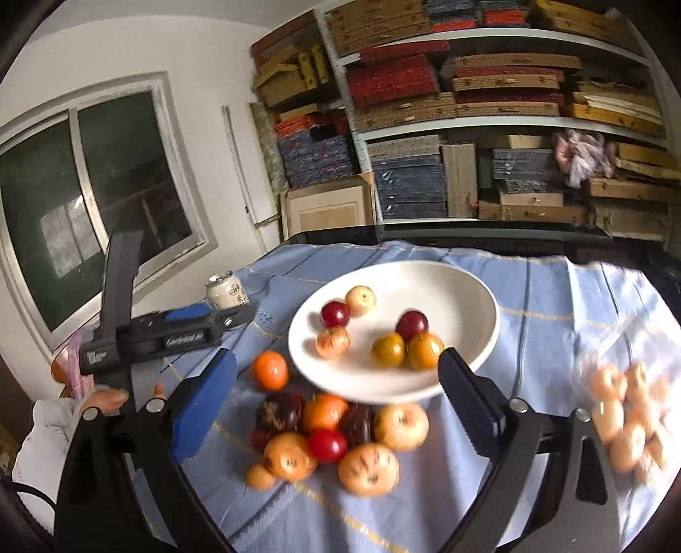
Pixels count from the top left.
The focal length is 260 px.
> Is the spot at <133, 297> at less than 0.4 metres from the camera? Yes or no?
No.
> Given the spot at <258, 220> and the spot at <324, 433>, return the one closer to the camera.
The spot at <324, 433>.
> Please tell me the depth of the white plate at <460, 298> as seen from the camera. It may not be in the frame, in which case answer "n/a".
0.322 metres.
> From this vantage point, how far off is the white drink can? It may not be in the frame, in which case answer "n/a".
0.394 metres.
